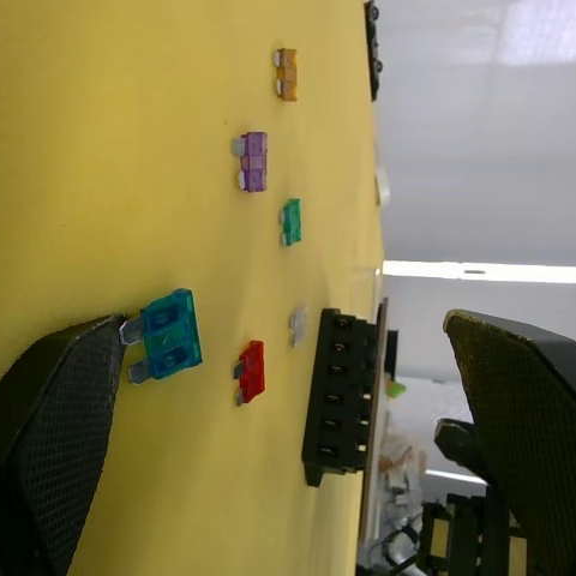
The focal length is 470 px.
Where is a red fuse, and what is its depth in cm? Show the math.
Location: (251, 366)
Edge pixels: (248, 347), (249, 400)
Span in pixels = sqrt((249 - 248)**2 + (400 - 347)**2) = 53 px
Actual span ~ 1.8 cm
Distance = focal length * actual span / span in pixels = 470 * 1.8 / 53 = 16.0 cm
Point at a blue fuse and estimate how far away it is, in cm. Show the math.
Location: (165, 324)
Edge pixels: (153, 303), (169, 376)
Span in pixels = sqrt((169 - 153)**2 + (376 - 303)**2) = 75 px
Actual span ~ 1.6 cm
Distance = focal length * actual span / span in pixels = 470 * 1.6 / 75 = 10.0 cm
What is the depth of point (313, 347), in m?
0.266
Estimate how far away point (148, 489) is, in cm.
10.0
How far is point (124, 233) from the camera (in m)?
0.090
